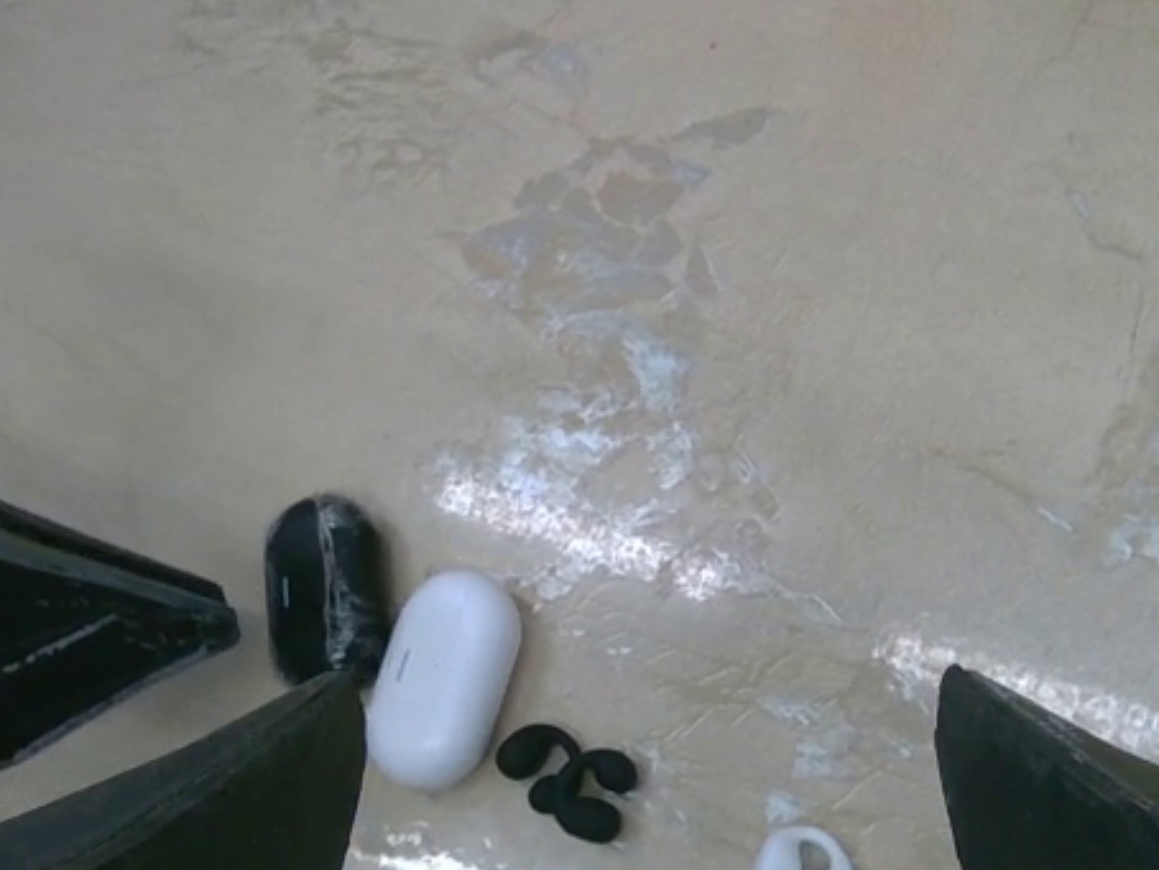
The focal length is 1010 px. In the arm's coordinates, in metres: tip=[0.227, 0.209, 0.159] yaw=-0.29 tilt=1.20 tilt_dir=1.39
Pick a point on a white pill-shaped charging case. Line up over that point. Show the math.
White pill-shaped charging case: pixel (458, 634)
Spot straight below the gripper: (799, 787)
Gap right in the picture: about -0.095 m
Gap up in the picture: about 0.045 m
Picture right, in the arm's axes = (cos(yaw), sin(yaw)) = (cos(-0.29), sin(-0.29)) = (0.958, -0.286)
Picture up, in the arm's axes = (-sin(yaw), cos(yaw)) = (0.286, 0.958)
Move = gap right * picture right + gap up * picture up = -0.095 * (0.958, -0.286) + 0.045 * (0.286, 0.958) = (-0.078, 0.070) m
Goal = tip + move = (0.227, 0.209) + (-0.078, 0.070) = (0.149, 0.279) m
Distance to move = sqrt((-0.078)^2 + 0.070^2) = 0.105 m
Lined up to begin with (within 0.02 m)? 0.105 >= 0.02, so no
